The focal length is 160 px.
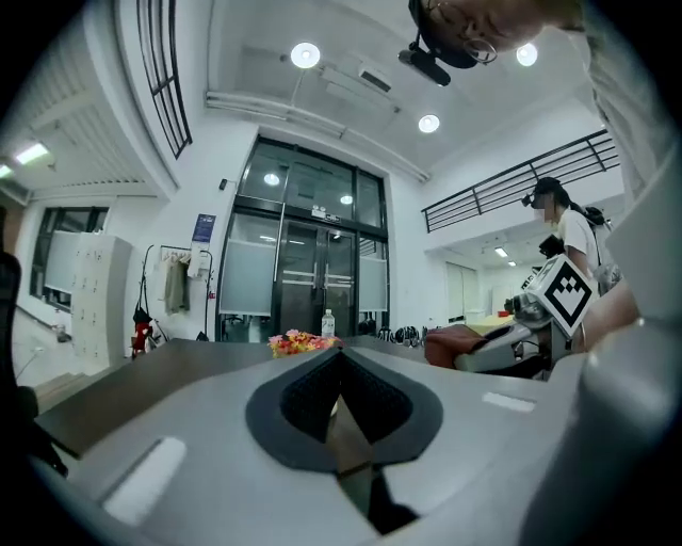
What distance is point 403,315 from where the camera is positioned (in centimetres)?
342.3

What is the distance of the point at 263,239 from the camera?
269.2 cm

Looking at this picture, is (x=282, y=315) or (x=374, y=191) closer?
(x=282, y=315)

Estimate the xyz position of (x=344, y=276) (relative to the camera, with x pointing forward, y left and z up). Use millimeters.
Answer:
(3269, -82, -168)

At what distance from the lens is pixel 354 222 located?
3.479m

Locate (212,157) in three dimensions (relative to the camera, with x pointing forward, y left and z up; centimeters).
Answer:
(205.4, 225.7, 196.3)

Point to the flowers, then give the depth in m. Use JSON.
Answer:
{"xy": [301, 342], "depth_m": 0.316}

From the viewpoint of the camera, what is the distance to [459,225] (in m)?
3.366

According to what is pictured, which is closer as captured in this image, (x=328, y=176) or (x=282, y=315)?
(x=282, y=315)

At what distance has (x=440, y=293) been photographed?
13.841 ft

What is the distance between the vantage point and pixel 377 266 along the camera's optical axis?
3726mm

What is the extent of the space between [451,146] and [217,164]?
5.619 m

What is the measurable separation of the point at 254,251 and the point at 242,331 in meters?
1.384

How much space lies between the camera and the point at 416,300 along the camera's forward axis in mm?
3682

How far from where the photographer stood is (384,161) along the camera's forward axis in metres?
3.929

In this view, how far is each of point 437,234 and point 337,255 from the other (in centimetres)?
282.4

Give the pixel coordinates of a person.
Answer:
(571,235)

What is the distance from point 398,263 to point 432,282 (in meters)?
1.389

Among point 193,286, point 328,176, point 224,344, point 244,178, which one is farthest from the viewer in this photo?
point 328,176
